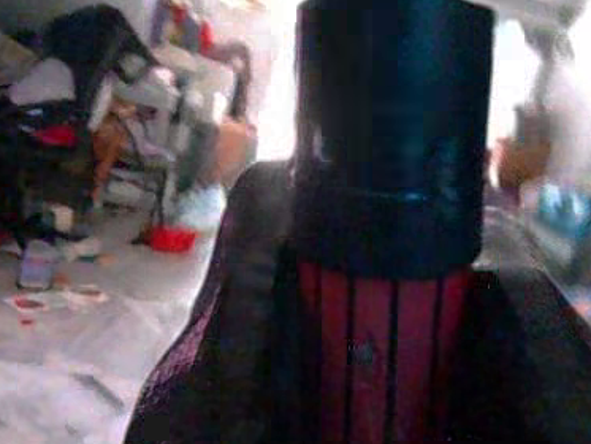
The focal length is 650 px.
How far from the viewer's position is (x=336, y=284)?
7.1 cm

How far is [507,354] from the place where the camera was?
69 mm

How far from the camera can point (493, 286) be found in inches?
2.95

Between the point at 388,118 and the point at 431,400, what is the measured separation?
0.111 ft

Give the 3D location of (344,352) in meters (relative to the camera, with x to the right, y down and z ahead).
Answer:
(0.006, 0.015, 0.073)

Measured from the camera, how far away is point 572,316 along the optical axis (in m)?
0.072

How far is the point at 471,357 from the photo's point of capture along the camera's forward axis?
74 mm

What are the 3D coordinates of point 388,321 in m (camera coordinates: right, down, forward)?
(0.010, 0.011, 0.070)

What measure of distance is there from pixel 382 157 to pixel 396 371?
25 mm

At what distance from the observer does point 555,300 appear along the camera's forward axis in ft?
0.242

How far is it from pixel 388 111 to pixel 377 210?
0.010 m

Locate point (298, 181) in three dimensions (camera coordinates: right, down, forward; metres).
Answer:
(0.000, -0.004, 0.072)

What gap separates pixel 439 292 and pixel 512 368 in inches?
0.43

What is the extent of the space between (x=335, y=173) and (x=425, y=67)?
0.014 metres

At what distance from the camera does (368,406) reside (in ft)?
0.245

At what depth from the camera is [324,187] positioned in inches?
2.71

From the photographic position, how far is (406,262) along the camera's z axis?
2.67 inches
